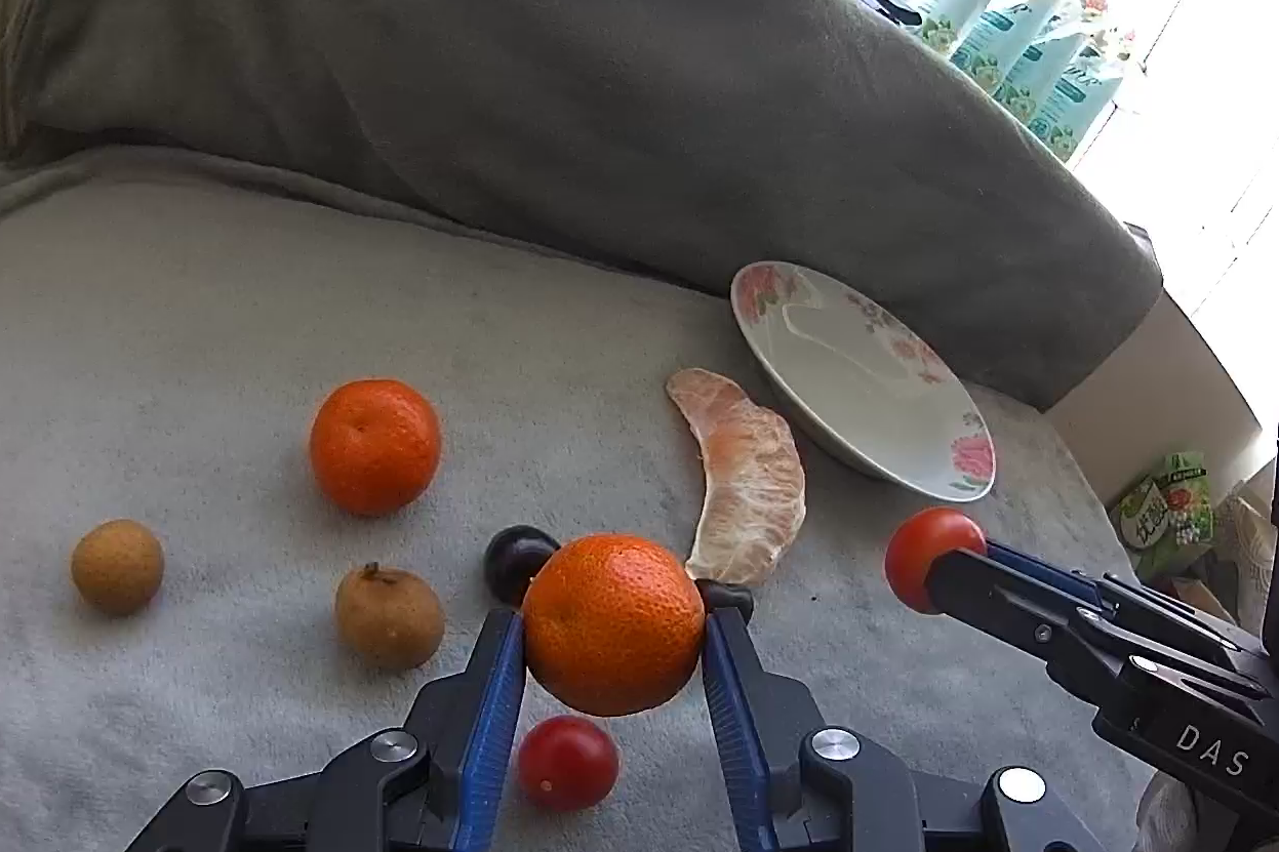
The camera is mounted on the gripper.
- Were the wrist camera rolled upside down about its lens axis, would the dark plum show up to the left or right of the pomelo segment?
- right
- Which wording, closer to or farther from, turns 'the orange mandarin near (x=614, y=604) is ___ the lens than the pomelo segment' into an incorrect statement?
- farther from
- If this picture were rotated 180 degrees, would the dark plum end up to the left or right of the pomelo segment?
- right
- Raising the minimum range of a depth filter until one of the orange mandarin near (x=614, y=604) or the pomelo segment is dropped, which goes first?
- the orange mandarin
